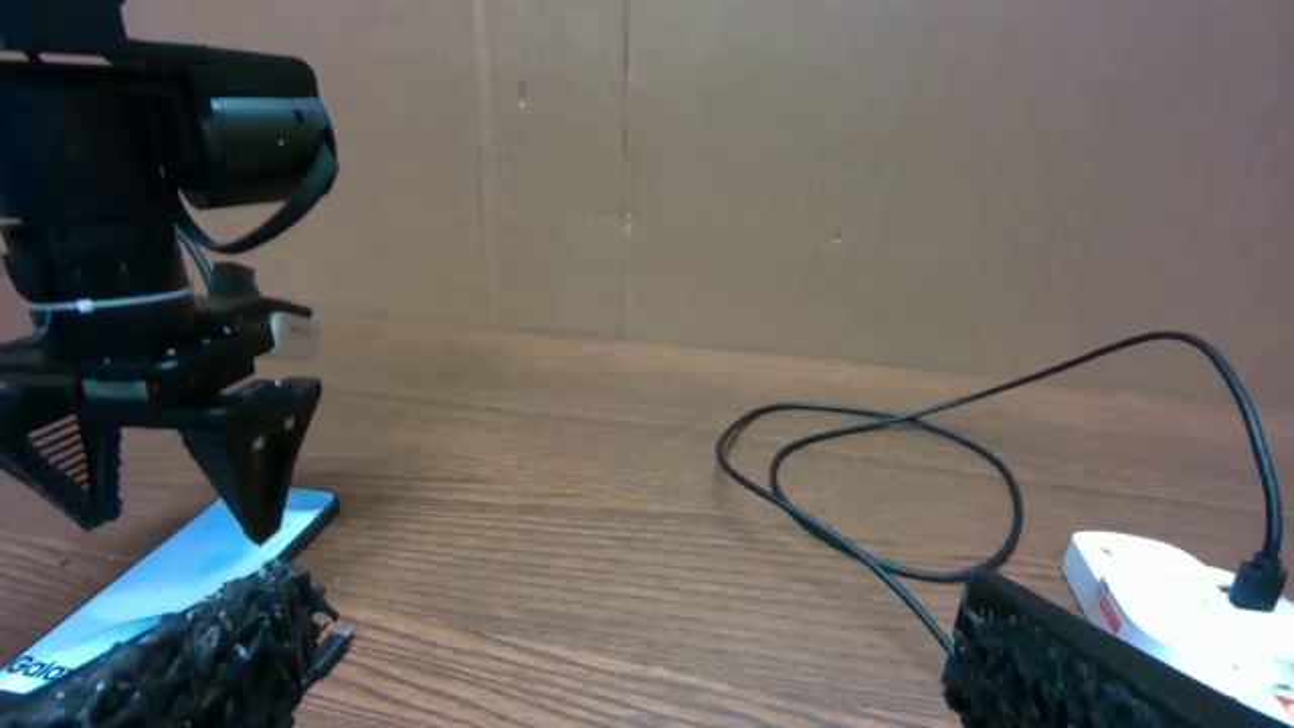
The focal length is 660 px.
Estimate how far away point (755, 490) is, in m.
0.427
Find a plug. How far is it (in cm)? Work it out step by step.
Pixel: (1260, 577)
Endpoints: (1249, 609), (1267, 557)
Size in pixels = √((1267 − 1249)² + (609 − 557)²) = 55 px
True size ≈ 2.4 cm
Depth = focal length × true size ÷ size in pixels = 660 × 2.4 ÷ 55 = 28.8 cm
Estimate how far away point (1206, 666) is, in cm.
25.8
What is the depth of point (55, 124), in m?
0.241
